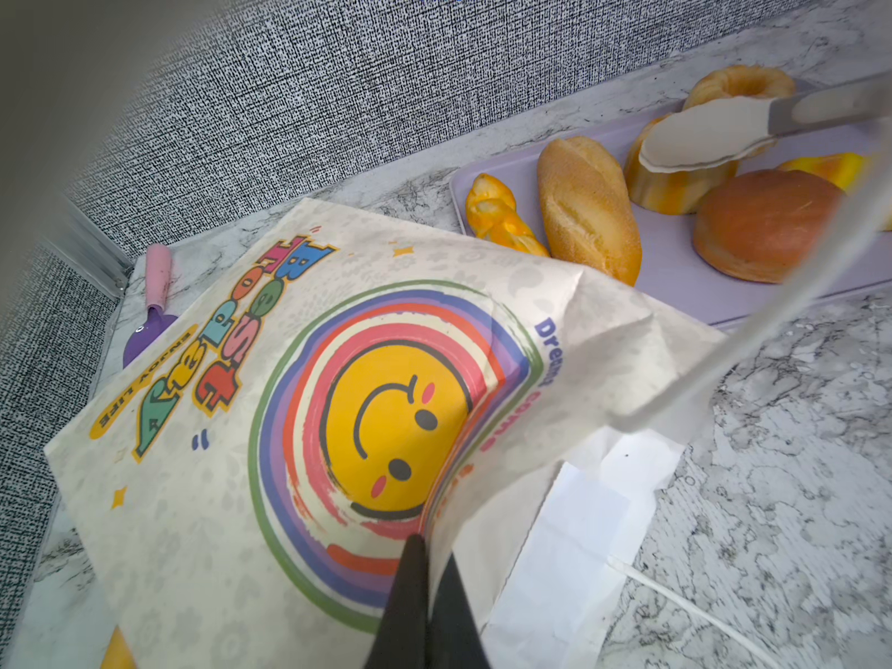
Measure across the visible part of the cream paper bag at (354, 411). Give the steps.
True span: about 19.9 cm
Edge pixels: (120, 623), (528, 255)
Apparent span = sqrt((528 - 120)^2 + (623 - 255)^2) = 549 px
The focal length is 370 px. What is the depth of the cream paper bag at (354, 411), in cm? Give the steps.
Distance = focal length * true span / apparent span = 370 * 19.9 / 549 = 13.4 cm
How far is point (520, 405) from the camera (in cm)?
10.8
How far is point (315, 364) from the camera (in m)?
0.149
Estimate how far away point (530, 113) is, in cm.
49.2
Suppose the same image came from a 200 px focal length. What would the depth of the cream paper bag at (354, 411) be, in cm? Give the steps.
Distance = focal length * true span / apparent span = 200 * 19.9 / 549 = 7.2 cm
